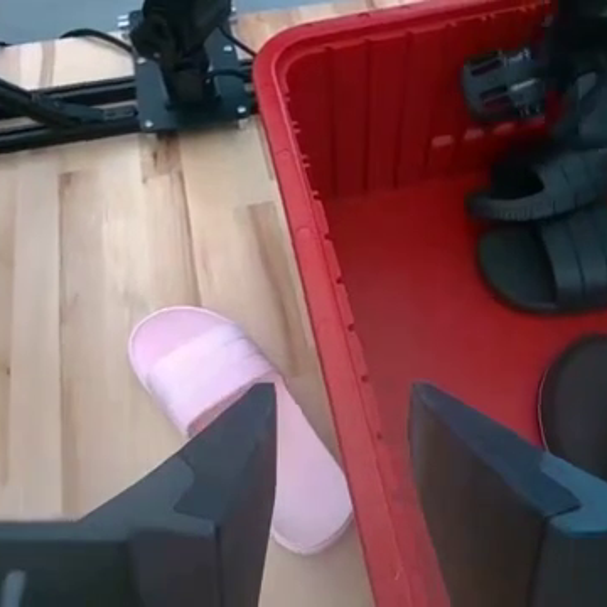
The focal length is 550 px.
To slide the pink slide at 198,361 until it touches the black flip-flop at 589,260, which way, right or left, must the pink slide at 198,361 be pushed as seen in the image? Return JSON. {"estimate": "right"}
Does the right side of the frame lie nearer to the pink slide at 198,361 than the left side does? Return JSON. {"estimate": "no"}
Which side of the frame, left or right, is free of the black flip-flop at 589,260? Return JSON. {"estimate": "left"}
